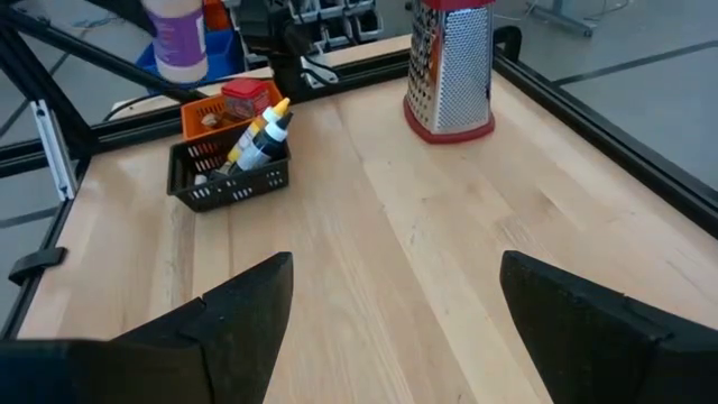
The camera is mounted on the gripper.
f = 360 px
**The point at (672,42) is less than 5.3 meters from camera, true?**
Yep

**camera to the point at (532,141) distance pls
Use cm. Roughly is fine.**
The point at (532,141) appears at a camera distance of 51 centimeters.

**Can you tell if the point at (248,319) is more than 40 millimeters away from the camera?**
Yep

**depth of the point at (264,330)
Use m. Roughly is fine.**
Relative to the camera, the point at (264,330) sits at a depth of 0.08 meters.

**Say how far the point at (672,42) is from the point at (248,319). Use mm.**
The 3D distance between the point at (672,42) and the point at (248,319) comes to 3255 millimeters.

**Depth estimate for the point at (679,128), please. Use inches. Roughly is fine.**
Along the camera's viewing axis, the point at (679,128) is 69 inches out.

